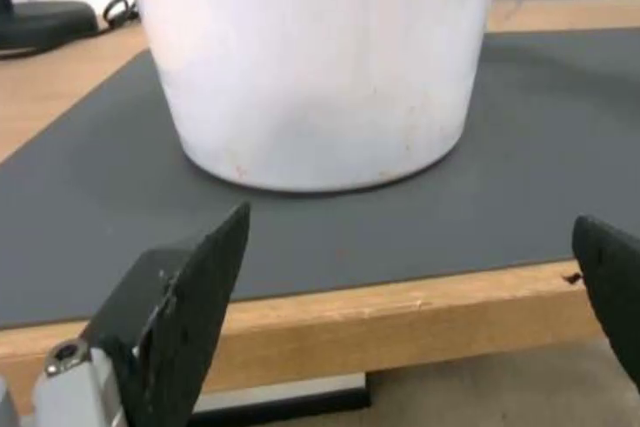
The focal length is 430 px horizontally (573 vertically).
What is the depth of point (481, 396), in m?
1.153
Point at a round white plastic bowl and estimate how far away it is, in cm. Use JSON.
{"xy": [315, 50], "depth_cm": 18.6}
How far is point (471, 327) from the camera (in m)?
0.180
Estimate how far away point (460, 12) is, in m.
0.207
